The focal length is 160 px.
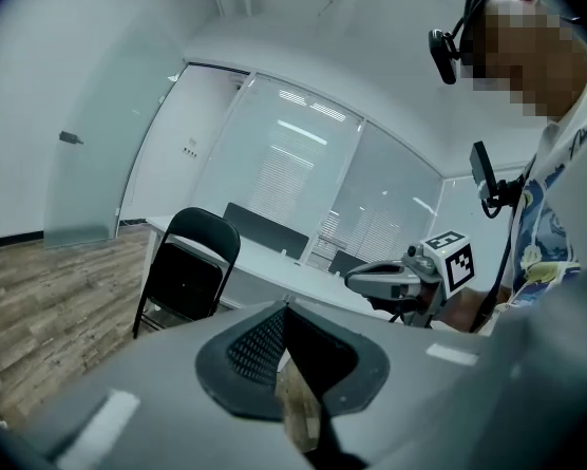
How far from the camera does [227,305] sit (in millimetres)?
1490

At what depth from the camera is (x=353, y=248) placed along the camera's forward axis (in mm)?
1532

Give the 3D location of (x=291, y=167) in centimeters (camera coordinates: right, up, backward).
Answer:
(-1.0, 60.5, -135.0)

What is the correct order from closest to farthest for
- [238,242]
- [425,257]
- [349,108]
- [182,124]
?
[425,257]
[238,242]
[349,108]
[182,124]

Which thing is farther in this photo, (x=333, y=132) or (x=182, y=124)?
(x=182, y=124)

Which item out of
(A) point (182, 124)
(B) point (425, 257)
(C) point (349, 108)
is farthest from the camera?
(A) point (182, 124)

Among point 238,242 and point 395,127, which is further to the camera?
point 395,127

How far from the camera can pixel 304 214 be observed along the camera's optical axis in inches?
56.10

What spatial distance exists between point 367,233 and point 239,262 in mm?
1252

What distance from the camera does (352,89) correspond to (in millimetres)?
1284

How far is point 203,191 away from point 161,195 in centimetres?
171.0

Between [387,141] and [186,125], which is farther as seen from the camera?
[186,125]

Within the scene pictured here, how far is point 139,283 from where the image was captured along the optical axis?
1060 millimetres

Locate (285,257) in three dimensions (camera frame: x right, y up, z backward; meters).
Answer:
(-0.069, -0.196, -1.394)

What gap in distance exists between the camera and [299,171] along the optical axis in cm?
136.3

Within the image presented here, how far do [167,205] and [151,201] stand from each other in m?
0.426

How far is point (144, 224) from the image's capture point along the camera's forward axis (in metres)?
1.980

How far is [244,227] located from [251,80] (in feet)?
4.940

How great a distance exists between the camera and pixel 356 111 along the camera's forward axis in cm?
130.0

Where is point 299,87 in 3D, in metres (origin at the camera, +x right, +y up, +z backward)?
(0.080, 1.470, -1.222)

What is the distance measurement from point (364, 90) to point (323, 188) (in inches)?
50.58

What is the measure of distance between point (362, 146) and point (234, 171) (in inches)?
49.51

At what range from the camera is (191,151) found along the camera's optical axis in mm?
2427
